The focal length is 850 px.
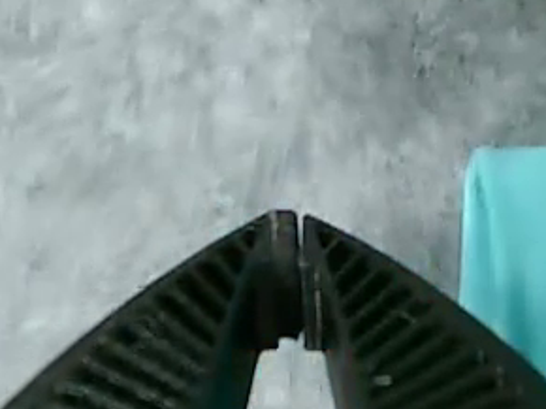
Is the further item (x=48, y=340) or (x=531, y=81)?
(x=48, y=340)

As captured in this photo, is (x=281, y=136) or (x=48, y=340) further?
(x=48, y=340)

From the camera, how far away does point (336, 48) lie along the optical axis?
0.152 m

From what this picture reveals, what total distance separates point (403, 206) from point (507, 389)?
71mm

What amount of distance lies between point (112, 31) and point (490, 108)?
0.071 meters

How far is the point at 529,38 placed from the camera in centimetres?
14.6

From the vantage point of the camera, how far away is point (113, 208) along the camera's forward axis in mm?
171

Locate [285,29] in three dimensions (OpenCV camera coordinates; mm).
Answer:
(2, -32, 153)

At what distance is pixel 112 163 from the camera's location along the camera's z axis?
0.168 m

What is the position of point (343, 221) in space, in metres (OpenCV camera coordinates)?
(0.013, 0.003, 0.163)

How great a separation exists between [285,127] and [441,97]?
2.9cm

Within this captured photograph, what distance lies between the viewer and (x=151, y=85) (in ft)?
0.528

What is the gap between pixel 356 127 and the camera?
0.157 meters

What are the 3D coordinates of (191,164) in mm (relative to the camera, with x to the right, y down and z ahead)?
(-16, -8, 165)

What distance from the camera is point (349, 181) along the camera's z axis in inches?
6.32

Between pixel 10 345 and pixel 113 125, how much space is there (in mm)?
54

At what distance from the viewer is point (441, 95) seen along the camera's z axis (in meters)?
0.152

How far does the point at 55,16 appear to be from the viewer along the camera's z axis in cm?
16.0
